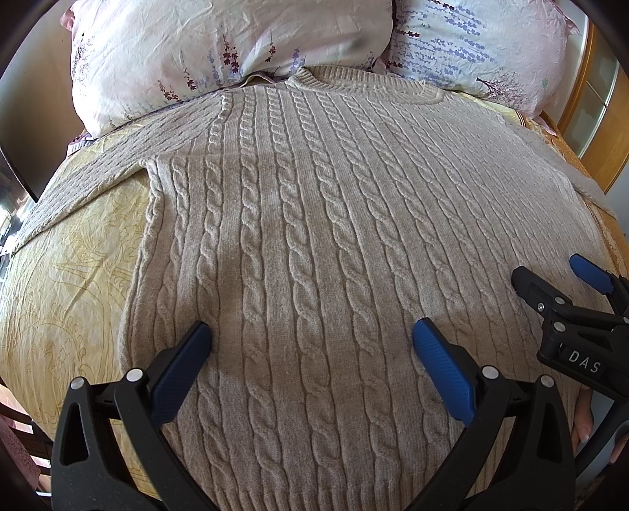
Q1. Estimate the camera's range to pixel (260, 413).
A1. 8.5 centimetres

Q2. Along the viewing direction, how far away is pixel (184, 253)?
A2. 12.5 centimetres

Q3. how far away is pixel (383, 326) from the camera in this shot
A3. 10.6 centimetres

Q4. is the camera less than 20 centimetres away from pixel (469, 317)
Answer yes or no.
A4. yes

